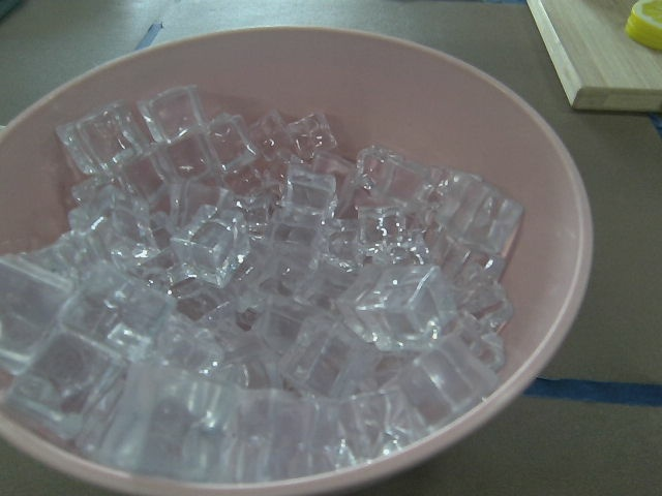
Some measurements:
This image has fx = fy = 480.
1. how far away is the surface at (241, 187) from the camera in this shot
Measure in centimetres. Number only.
23.5
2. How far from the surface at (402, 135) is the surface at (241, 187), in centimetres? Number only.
8.2
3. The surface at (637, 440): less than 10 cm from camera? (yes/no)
no
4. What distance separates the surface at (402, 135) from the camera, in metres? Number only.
0.230
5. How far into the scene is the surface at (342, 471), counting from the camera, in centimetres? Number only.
10.1
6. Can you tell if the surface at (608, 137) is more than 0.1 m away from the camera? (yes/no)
yes
